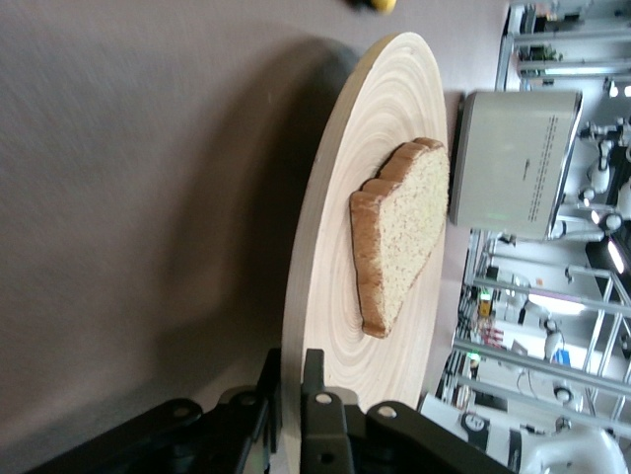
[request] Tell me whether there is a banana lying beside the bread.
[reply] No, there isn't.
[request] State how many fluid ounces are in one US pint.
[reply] There are 16 US fluid ounces in one US pint.
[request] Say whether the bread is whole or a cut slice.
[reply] A cut slice
[request] Determine whether point column 193, row 52 or point column 414, row 334 is closer to the camera.
[reply] point column 193, row 52
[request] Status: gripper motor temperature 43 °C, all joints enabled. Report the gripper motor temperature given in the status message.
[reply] 43 °C
[request] Tell me if point column 7, row 313 is beyond 2 inches from the camera. Write 1 for yes and 0 for no.
[reply] 1
[request] The toast at column 398, row 231 or the plate at column 324, row 286: which one is farther away from the camera?
[reply] the toast
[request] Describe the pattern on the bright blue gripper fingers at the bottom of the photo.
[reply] The gripper fingers are black, not bright blue, and they have no obvious pattern.
